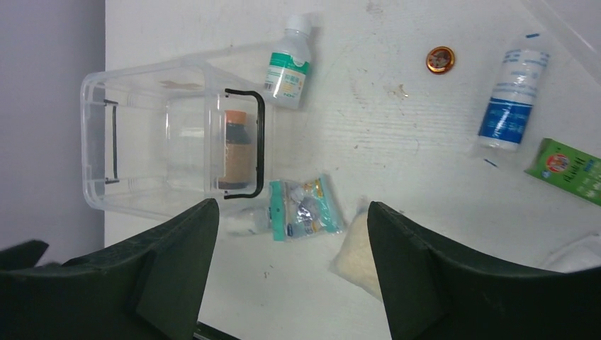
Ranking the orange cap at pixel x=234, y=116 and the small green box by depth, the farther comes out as the orange cap.
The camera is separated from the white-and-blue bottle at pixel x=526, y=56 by 9.8 in.
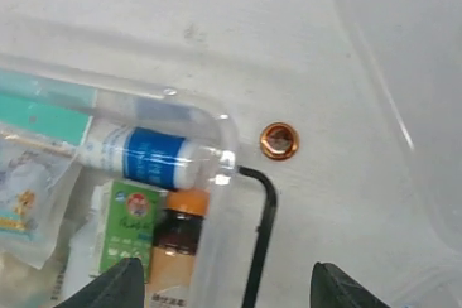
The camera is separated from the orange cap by 13.8 in.
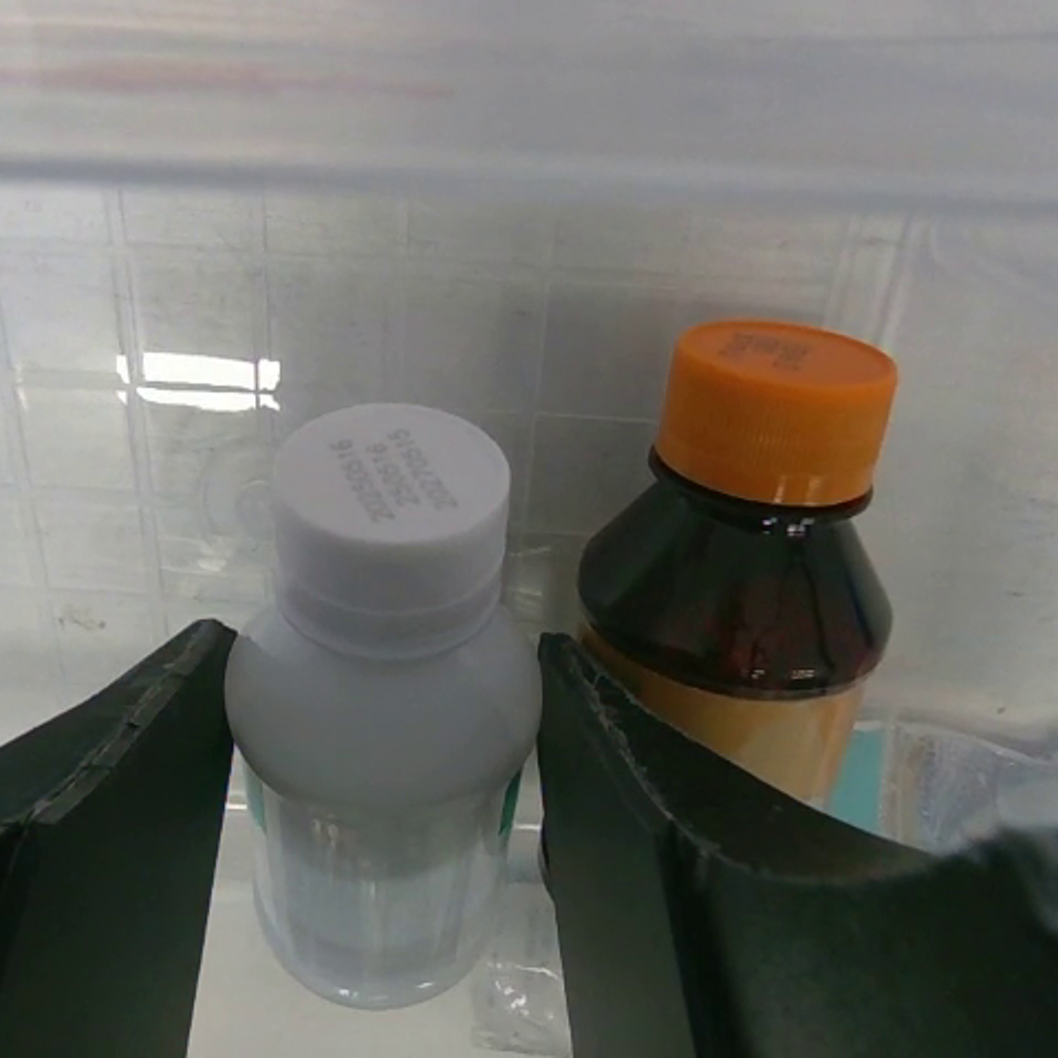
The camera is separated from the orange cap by 4.6 in.
